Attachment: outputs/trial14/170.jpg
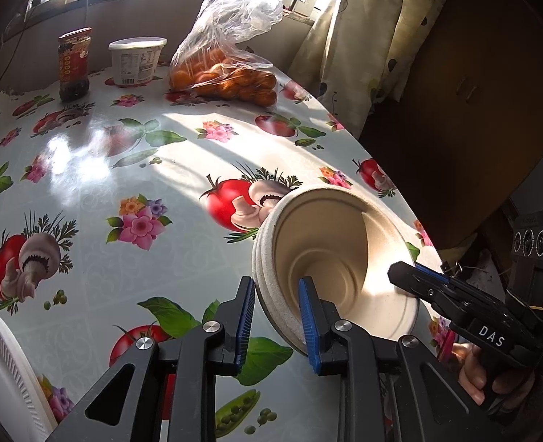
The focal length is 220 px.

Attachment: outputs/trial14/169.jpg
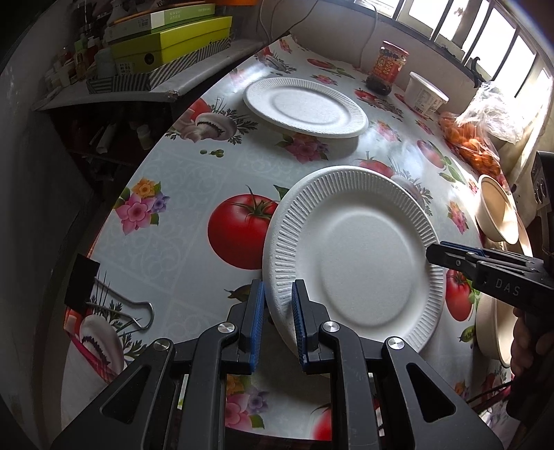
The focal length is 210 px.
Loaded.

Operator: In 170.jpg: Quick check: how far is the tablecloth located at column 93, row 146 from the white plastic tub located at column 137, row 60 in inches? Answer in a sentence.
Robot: Measured point to point, the tablecloth located at column 93, row 146 and the white plastic tub located at column 137, row 60 are 8.3in apart.
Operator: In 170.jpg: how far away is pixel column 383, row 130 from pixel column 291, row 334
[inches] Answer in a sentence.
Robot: The distance from pixel column 291, row 334 to pixel column 383, row 130 is 40.2in.
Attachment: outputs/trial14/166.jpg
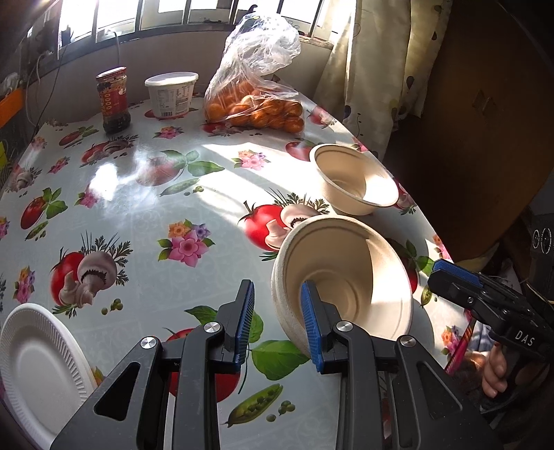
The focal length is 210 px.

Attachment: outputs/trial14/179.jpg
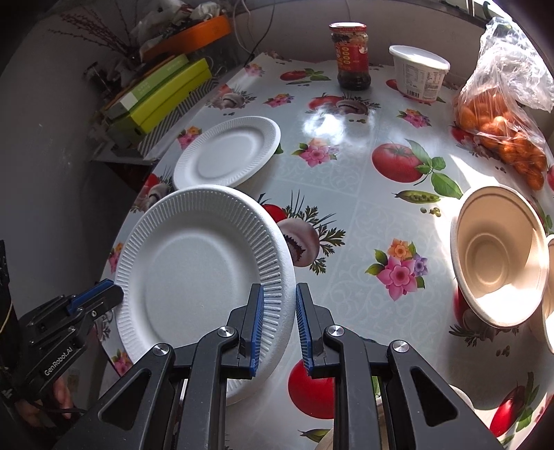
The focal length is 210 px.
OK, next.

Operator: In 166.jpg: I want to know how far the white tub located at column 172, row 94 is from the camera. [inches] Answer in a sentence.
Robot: The distance from the camera to the white tub located at column 172, row 94 is 12.5in.
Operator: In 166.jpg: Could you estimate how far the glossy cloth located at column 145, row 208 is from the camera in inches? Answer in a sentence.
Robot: Measured from the camera, the glossy cloth located at column 145, row 208 is 8.6in away.
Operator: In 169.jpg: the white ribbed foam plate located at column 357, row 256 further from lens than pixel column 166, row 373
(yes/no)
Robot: yes
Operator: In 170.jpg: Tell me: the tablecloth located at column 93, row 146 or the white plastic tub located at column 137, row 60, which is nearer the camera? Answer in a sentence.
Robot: Comparing the tablecloth located at column 93, row 146 with the white plastic tub located at column 137, row 60, the nearer to the camera is the tablecloth.
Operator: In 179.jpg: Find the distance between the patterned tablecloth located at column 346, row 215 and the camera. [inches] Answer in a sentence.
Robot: The patterned tablecloth located at column 346, row 215 lies at roughly 8.2in from the camera.
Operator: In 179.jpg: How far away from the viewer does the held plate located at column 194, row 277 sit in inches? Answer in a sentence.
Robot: The distance between the lens and the held plate located at column 194, row 277 is 5.9in.
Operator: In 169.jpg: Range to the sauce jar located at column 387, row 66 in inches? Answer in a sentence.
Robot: The camera is separated from the sauce jar located at column 387, row 66 by 12.1in.
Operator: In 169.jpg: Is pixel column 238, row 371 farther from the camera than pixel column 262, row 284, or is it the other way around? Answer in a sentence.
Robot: Of pixel column 238, row 371 and pixel column 262, row 284, the more distant from the viewpoint is pixel column 262, row 284.
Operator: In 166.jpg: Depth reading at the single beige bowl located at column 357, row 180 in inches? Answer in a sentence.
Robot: The single beige bowl located at column 357, row 180 is at a depth of 12.1in.
